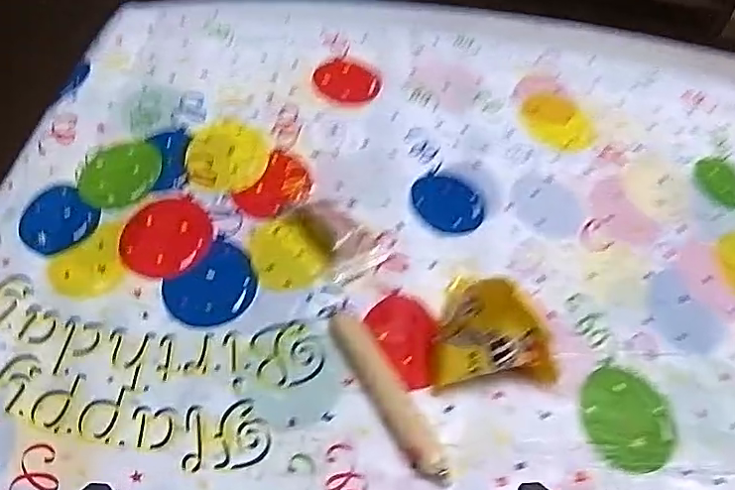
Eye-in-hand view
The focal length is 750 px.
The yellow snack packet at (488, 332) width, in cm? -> It's about 4.5 centimetres across.
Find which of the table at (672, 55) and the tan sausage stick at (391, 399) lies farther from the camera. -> The table is farther.
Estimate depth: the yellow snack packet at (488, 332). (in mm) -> Estimated at 292 millimetres.
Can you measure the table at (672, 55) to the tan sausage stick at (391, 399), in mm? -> approx 377 millimetres
